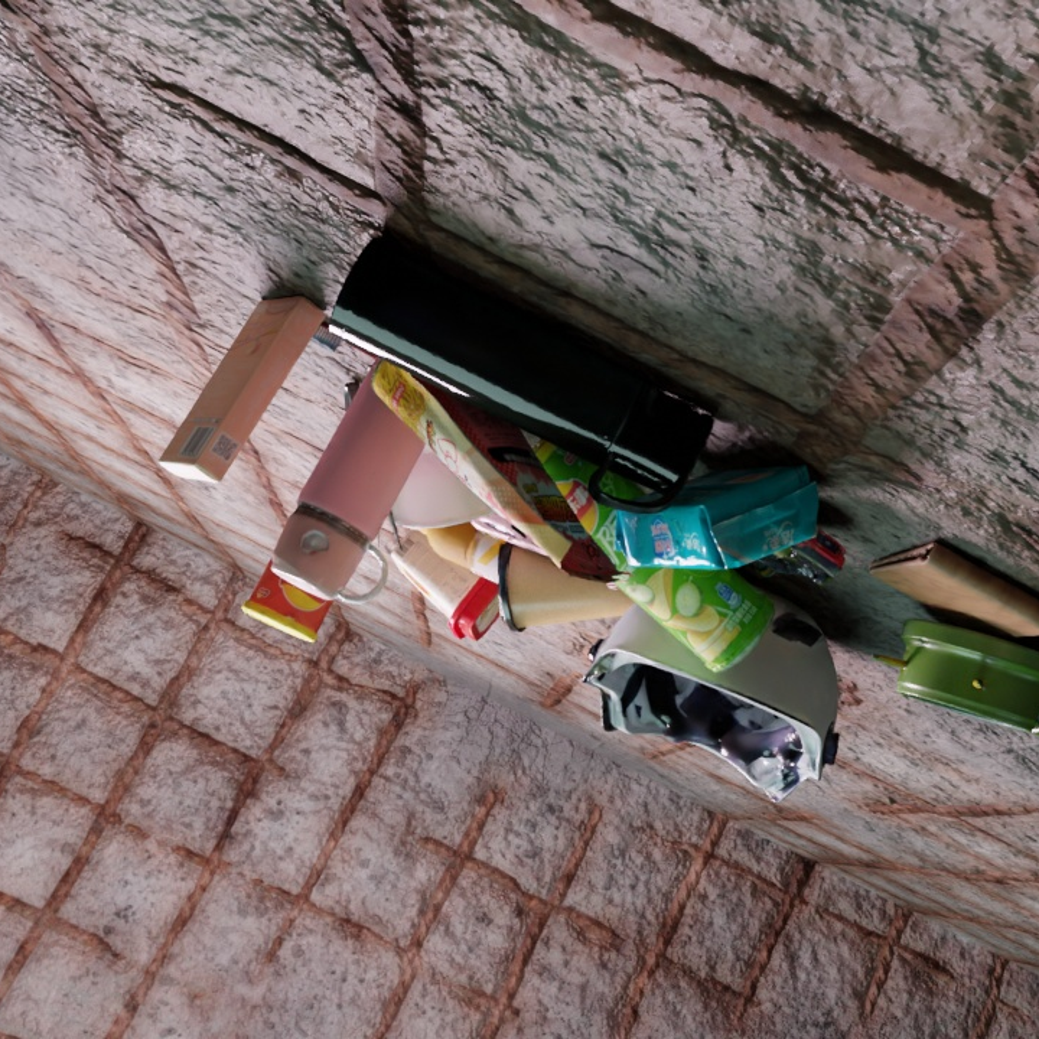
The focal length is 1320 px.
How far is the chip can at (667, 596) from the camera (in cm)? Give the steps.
Opposite edges: (526, 435), (771, 620)
Real span across the line of sight ≈ 23.0 cm
Span in pixels = sqrt((771 - 526)^2 + (620 - 435)^2) = 307 px
Depth = focal length * real span / span in pixels = 1320 * 23.0 / 307 = 98.9 cm
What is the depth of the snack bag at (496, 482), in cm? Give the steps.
Opposite edges: (387, 360), (608, 581)
Real span across the line of sight ≈ 20.9 cm
Span in pixels = sqrt((608 - 387)^2 + (581 - 360)^2) = 313 px
Depth = focal length * real span / span in pixels = 1320 * 20.9 / 313 = 88.1 cm
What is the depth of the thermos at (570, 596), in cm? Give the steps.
Opposite edges: (498, 552), (629, 608)
Real span across the line of sight ≈ 13.4 cm
Span in pixels = sqrt((629 - 498)^2 + (608 - 552)^2) = 142 px
Depth = focal length * real span / span in pixels = 1320 * 13.4 / 142 = 124.6 cm
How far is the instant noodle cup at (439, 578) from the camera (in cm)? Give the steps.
Opposite edges: (391, 553), (494, 624)
Real span across the line of sight ≈ 13.9 cm
Span in pixels = sqrt((494 - 391)^2 + (624 - 553)^2) = 125 px
Depth = focal length * real span / span in pixels = 1320 * 13.9 / 125 = 146.8 cm
